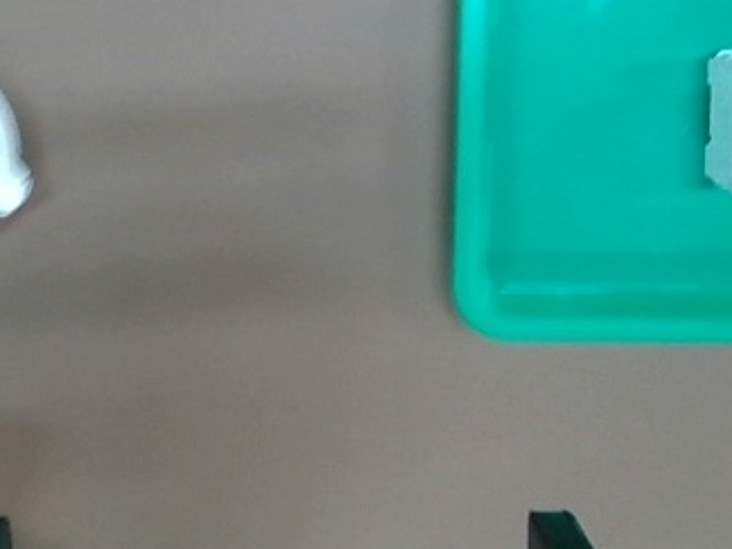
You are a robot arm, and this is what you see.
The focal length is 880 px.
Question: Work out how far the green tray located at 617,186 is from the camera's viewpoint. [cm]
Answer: 55

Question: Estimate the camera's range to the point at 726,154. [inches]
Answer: 20

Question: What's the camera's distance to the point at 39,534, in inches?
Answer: 24

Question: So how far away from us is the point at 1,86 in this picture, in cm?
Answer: 52

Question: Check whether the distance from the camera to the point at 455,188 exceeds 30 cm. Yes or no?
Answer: yes

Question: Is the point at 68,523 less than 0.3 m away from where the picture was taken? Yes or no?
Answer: no

